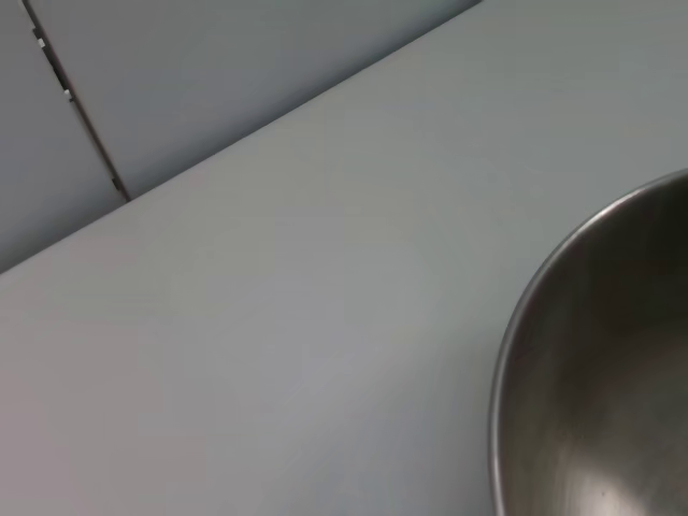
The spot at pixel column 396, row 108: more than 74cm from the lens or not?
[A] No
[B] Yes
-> A
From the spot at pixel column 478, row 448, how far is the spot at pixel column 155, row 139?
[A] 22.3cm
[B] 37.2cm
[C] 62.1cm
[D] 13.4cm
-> A
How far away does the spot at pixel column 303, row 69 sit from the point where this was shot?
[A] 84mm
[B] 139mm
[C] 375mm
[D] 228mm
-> C
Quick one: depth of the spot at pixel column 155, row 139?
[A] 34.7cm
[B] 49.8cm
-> A
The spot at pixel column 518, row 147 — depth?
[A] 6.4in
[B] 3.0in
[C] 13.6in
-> C
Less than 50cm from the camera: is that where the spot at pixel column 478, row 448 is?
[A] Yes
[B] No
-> A
